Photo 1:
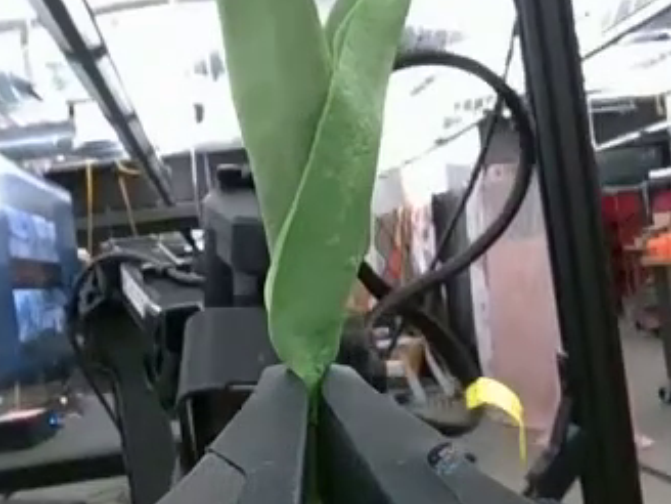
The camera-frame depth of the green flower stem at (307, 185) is 11.1 cm.
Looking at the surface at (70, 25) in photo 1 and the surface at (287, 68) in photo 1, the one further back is the surface at (70, 25) in photo 1.
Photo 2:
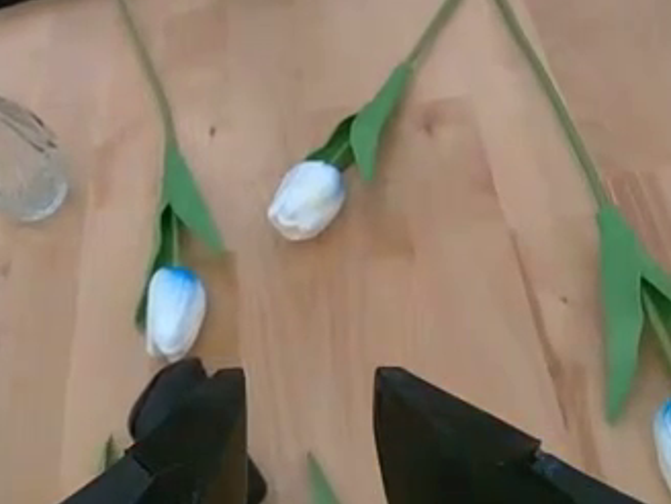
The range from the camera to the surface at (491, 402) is 30.2 cm.
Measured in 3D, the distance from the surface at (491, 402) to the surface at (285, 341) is 10.1 cm.
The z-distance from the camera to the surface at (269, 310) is 34.3 cm.
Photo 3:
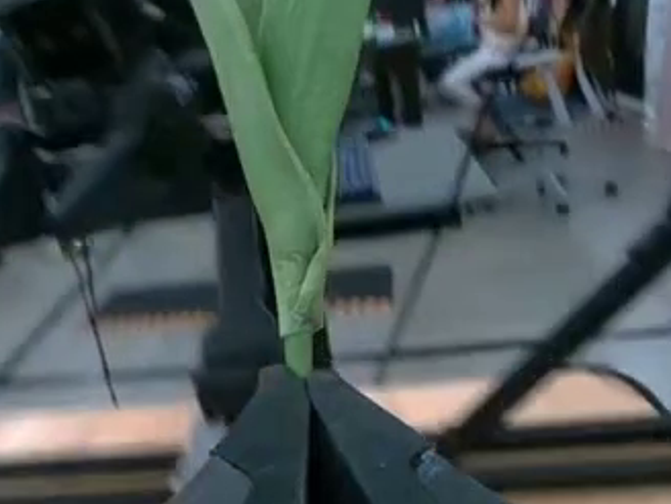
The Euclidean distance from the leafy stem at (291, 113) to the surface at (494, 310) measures 285.3 cm.
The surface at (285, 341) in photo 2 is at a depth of 33.2 cm.
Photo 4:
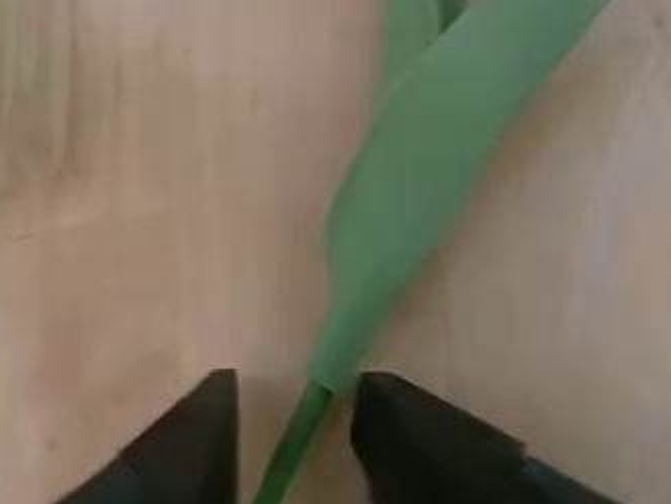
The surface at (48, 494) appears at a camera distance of 10.6 cm.
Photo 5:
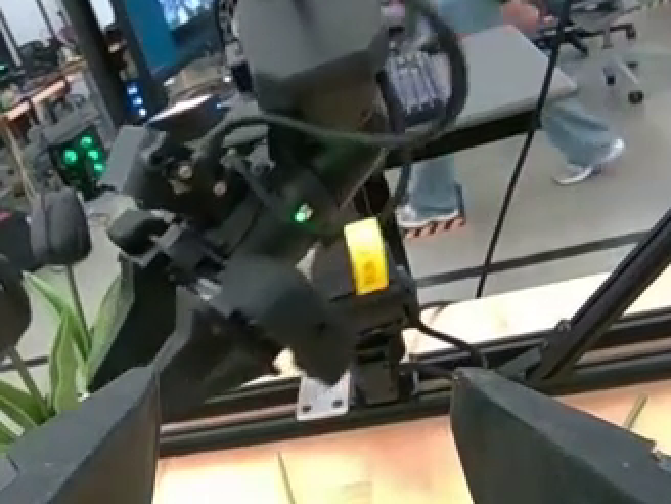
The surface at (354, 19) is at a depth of 29.1 cm.
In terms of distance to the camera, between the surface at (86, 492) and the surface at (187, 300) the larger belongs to the surface at (187, 300).
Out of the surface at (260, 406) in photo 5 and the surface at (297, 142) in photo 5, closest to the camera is the surface at (297, 142) in photo 5.
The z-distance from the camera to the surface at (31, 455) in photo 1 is 113.2 cm.
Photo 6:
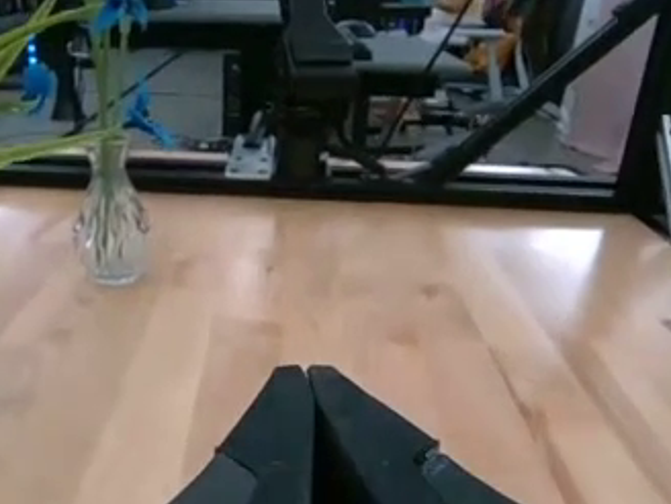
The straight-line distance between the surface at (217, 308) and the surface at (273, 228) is 18.7 cm.
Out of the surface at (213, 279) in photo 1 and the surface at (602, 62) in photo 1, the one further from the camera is the surface at (602, 62) in photo 1.
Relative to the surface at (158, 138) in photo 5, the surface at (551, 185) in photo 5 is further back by 285.8 cm.
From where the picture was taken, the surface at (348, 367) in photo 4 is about 10.3 cm away.
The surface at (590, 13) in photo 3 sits 387.9 cm from the camera.
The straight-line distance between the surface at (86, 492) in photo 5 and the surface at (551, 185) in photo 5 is 326.4 cm.
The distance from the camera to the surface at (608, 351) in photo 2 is 30.8 cm.
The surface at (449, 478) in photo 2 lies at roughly 7.6 cm from the camera.
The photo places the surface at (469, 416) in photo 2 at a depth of 8.7 cm.
